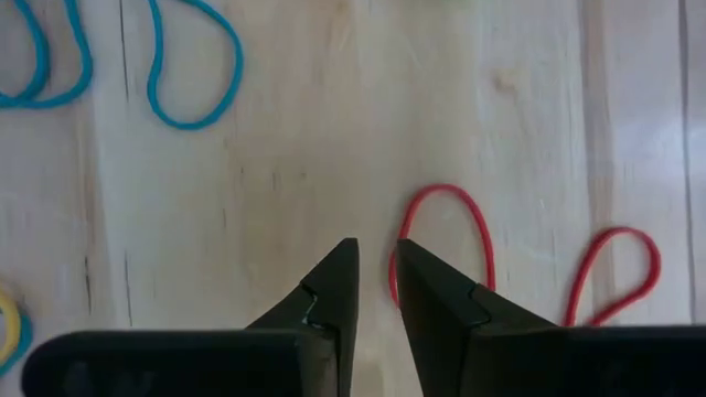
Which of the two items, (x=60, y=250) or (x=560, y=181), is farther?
(x=560, y=181)

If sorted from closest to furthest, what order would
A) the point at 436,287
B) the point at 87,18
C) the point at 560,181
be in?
the point at 436,287
the point at 87,18
the point at 560,181

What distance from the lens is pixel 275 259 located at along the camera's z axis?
0.127 meters

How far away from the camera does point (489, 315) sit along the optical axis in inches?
2.51

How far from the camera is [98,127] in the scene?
0.389 feet

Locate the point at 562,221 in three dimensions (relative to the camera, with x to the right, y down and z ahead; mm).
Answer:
(82, 10, 139)

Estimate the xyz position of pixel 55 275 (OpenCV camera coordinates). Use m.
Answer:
(-0.098, 0.026, 0.118)

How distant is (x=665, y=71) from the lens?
142mm

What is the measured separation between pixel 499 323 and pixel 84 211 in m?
0.129

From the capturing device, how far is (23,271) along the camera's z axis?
0.117m

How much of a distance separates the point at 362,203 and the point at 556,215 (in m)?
0.076

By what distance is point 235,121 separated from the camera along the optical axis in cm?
12.4

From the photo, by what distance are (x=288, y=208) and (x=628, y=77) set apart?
0.142m

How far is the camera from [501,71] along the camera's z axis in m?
0.134

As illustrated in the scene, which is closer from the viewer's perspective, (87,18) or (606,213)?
(87,18)

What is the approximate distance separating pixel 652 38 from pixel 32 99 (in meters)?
0.227

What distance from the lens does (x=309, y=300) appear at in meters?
0.066

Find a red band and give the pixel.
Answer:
(442, 238)
